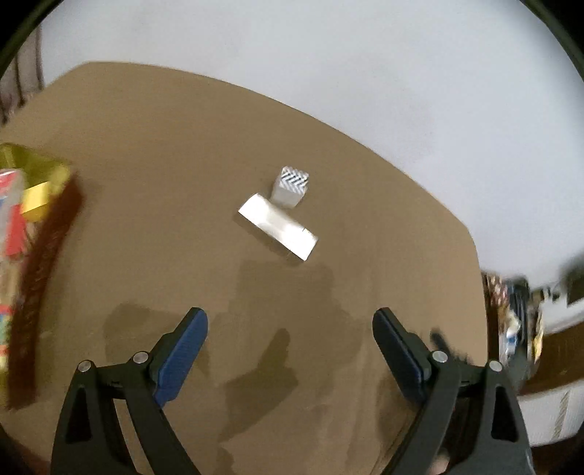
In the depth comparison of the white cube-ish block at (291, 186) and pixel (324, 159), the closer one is the white cube-ish block at (291, 186).
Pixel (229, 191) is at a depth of 23.7cm.
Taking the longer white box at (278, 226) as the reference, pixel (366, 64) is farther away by 3.5cm.
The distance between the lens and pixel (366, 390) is 20.3cm.
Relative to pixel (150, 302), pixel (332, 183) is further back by 15.1cm.
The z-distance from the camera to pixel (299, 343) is 20.0cm.
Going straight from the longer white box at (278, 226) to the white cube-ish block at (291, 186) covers 5.2cm.
